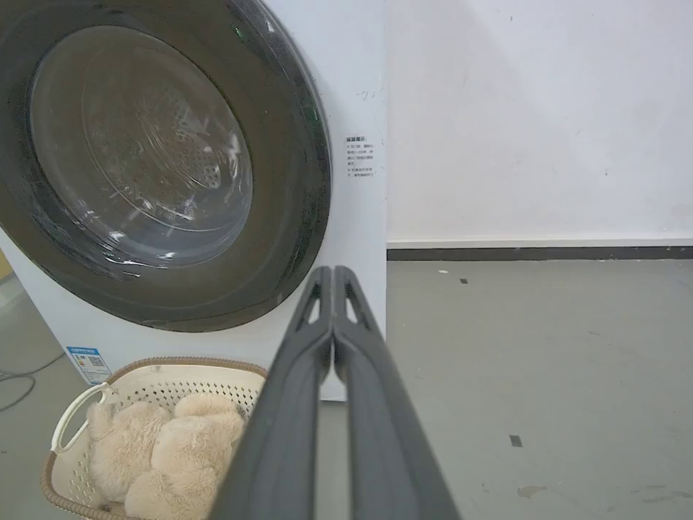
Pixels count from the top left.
Between the door at <291, 237> and point <578, 120>, how far is it? Round it. -> 79 centimeters.
Tell me: point <340, 238> or point <578, 120>, which is nearer the camera? -> Point <340, 238>.
which is deeper the door at <291, 237> or point <118, 419> -> Point <118, 419>.
